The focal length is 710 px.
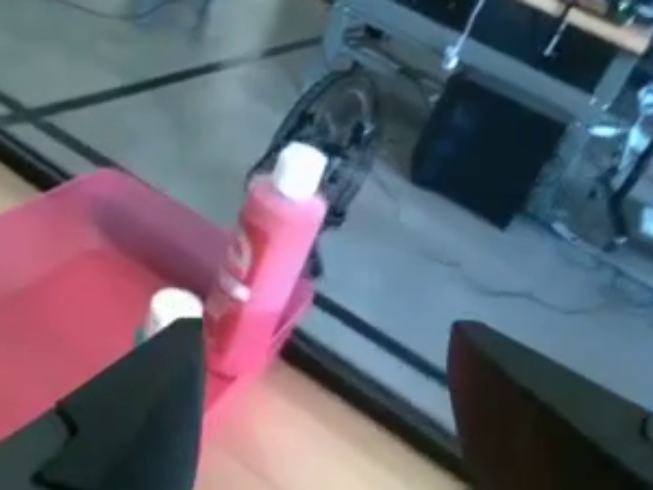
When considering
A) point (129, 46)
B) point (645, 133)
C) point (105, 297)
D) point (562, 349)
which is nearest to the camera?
point (105, 297)

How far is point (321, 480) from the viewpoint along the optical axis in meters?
0.44

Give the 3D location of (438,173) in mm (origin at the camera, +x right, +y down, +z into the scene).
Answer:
(450, -295, 2930)

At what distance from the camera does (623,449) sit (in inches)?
2.70

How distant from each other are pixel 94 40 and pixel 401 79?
1.39 m

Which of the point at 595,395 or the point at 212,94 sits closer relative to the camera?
the point at 595,395

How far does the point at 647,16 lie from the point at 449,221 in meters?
1.14

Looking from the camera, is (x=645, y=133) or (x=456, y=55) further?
(x=645, y=133)

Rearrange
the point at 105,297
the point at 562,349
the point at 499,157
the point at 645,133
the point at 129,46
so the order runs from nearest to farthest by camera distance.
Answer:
the point at 105,297 < the point at 562,349 < the point at 499,157 < the point at 129,46 < the point at 645,133

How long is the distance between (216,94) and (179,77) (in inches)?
7.28

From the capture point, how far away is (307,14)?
14.845 ft

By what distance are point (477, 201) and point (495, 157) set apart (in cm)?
19.2

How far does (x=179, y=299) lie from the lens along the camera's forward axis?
369 millimetres

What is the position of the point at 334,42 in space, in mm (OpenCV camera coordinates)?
(29, -940, 3276)

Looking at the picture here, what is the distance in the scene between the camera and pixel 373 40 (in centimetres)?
331.7

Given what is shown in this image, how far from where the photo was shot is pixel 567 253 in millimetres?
2943

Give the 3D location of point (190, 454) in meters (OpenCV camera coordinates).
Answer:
(-0.018, 0.028, 0.094)

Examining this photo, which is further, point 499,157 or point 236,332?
point 499,157

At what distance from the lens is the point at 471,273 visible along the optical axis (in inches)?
99.18

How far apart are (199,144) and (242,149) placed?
174mm

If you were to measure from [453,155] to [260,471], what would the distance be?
8.418ft

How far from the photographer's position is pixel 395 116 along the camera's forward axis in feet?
10.45

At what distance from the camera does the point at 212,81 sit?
10.135 feet
